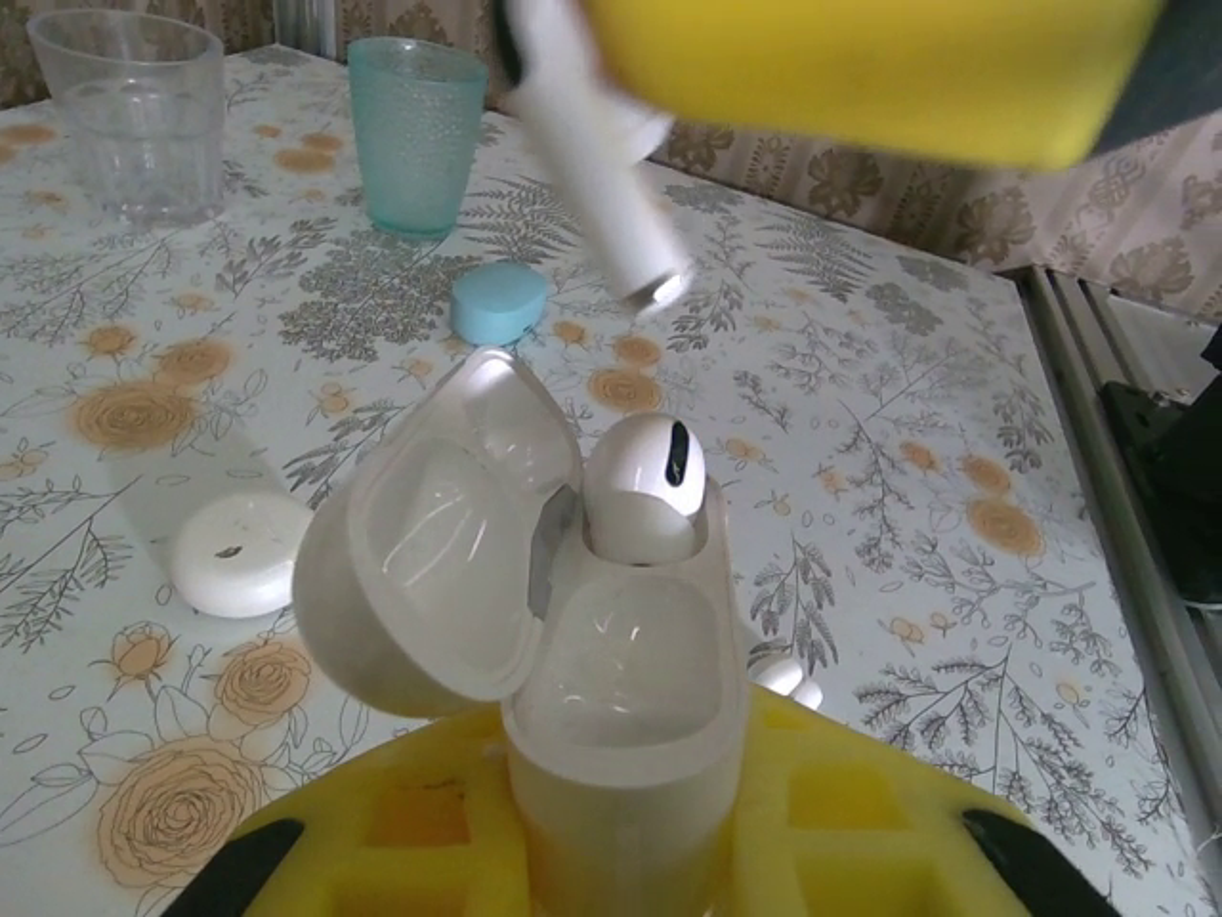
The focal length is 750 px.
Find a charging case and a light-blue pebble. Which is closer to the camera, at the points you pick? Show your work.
Charging case: at (621, 667), depth ~ 6.6 cm
Light-blue pebble: at (501, 302), depth ~ 38.1 cm
Compare the depths: 6.6 < 38.1
Answer: charging case
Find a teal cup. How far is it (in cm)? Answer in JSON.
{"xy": [417, 130], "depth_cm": 41.1}
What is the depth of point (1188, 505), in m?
0.405
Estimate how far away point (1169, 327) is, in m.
0.621
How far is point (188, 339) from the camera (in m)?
0.346
